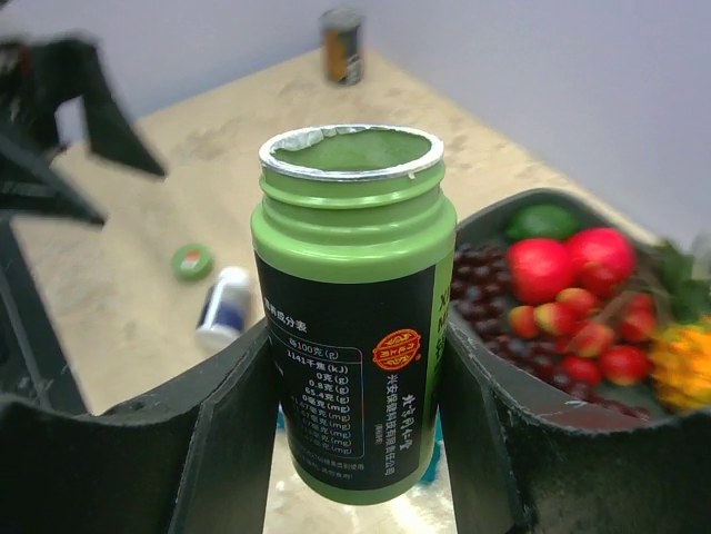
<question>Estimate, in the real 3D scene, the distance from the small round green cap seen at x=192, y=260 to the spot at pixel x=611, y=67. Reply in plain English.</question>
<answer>My estimate is 58.7 cm.</answer>
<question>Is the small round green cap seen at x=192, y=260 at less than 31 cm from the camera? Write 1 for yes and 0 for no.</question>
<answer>0</answer>
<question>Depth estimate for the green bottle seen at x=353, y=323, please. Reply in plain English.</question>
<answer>I'd estimate 9.6 cm.</answer>
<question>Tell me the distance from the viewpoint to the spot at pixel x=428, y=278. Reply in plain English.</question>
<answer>Maybe 9.7 cm.</answer>
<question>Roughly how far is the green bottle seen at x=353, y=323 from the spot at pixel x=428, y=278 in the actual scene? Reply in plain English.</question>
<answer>About 1.9 cm, straight-line.</answer>
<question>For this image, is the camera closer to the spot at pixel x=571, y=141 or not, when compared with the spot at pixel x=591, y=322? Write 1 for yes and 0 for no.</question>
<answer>0</answer>
